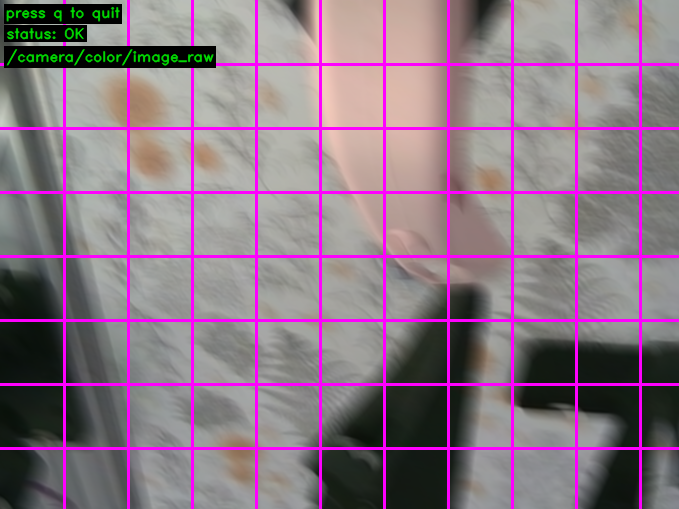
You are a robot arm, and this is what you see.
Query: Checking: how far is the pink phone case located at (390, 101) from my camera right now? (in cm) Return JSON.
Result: {"value_cm": 7.1}
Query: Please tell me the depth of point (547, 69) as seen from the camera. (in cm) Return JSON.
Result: {"value_cm": 38.4}
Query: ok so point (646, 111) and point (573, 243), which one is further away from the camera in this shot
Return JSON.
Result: {"value": "point (573, 243)"}
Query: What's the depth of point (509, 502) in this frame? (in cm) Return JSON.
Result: {"value_cm": 64.1}
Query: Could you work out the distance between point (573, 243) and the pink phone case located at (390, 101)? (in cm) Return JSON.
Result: {"value_cm": 42.1}
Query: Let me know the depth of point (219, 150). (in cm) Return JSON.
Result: {"value_cm": 44.4}
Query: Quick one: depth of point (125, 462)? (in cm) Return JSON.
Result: {"value_cm": 66.1}
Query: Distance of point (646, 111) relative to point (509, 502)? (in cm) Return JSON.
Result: {"value_cm": 43.6}
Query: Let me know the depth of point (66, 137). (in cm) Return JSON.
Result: {"value_cm": 45.3}
